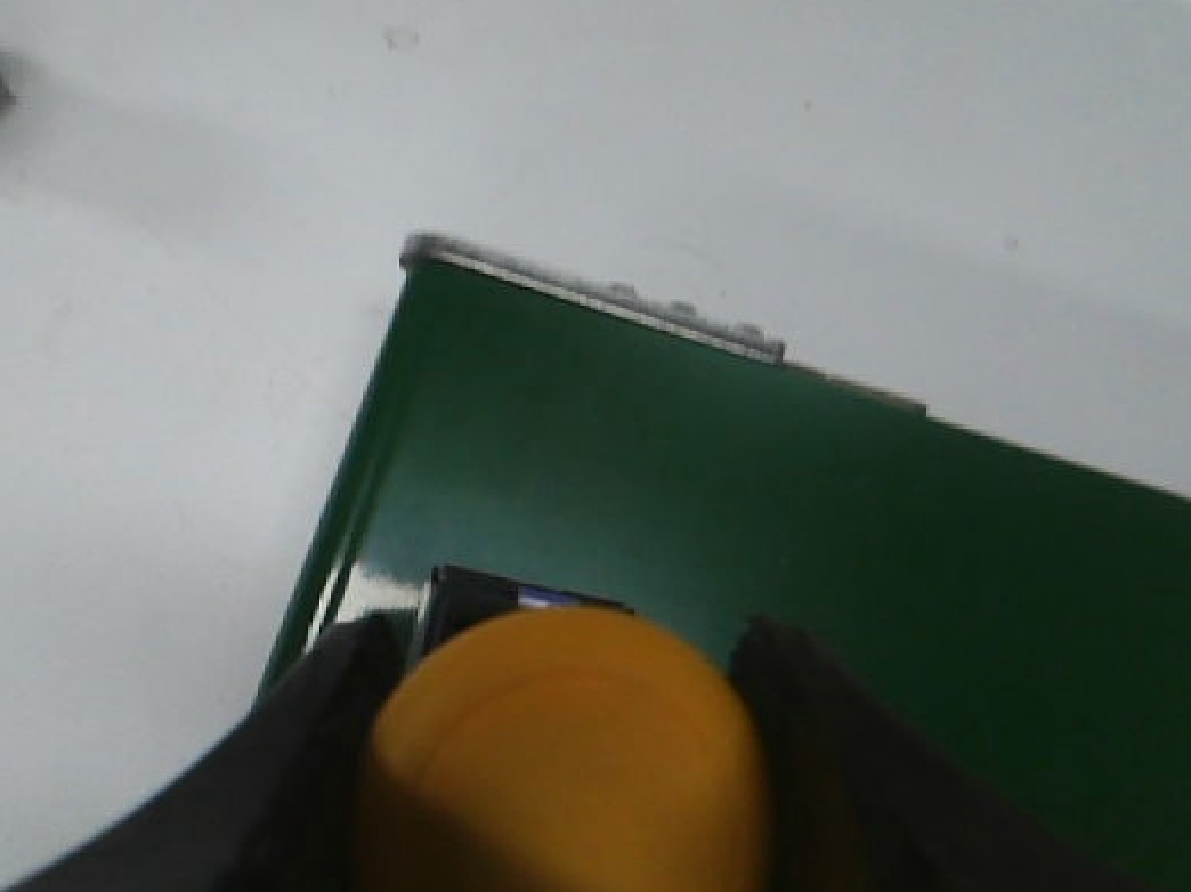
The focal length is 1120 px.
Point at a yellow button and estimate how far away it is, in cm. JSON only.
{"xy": [562, 840], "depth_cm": 10.2}
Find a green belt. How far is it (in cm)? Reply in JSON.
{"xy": [859, 589], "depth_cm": 22.4}
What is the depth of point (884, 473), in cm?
22.9
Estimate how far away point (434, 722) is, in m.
0.106
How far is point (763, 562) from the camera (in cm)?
22.2
